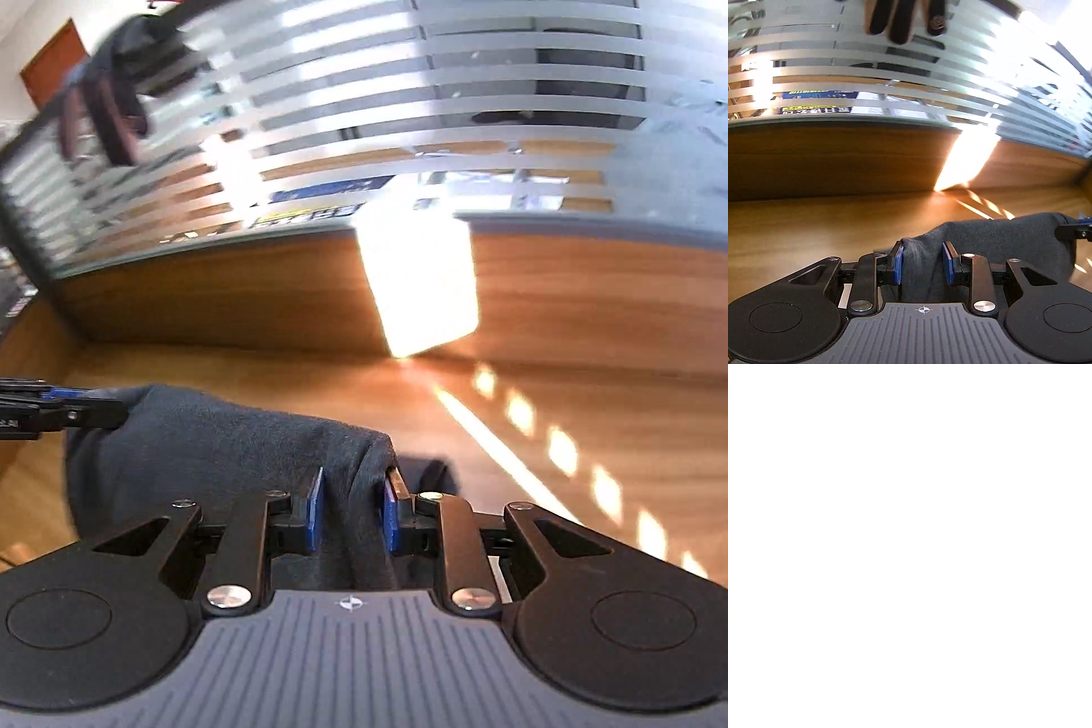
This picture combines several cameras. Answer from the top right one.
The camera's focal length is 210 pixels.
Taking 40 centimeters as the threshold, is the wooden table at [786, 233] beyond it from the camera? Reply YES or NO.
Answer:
NO
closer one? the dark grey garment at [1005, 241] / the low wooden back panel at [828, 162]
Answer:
dark grey garment
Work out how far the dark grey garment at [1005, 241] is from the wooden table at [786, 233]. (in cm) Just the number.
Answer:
26.5
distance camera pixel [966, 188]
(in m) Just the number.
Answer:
0.406
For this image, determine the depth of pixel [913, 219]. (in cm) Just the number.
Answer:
32.5
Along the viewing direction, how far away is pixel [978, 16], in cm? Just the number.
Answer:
17.5
